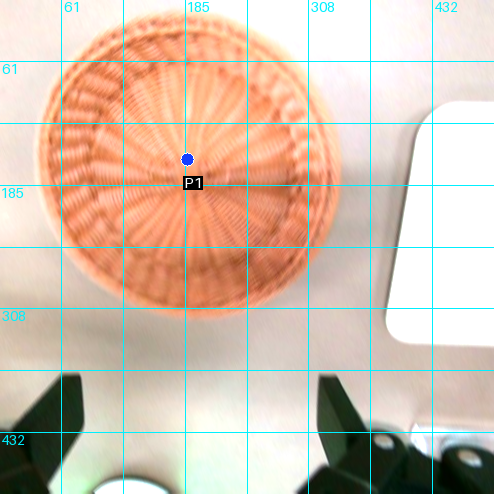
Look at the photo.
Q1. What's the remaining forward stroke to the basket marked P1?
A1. 27.2 centimetres

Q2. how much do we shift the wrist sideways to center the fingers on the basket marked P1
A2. Left: 3.4 centimetres

